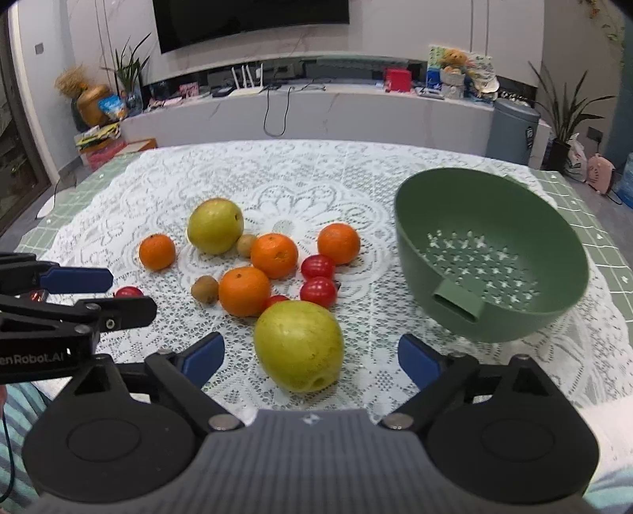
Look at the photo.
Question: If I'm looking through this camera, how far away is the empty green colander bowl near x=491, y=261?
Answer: 29.3 centimetres

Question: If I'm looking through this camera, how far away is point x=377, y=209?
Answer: 37.5 centimetres

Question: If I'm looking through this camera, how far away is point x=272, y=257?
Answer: 27.7 centimetres

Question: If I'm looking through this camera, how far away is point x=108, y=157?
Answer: 165.8 centimetres

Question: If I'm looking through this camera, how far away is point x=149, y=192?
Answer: 46.7 centimetres

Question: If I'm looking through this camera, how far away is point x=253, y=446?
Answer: 4.6 centimetres

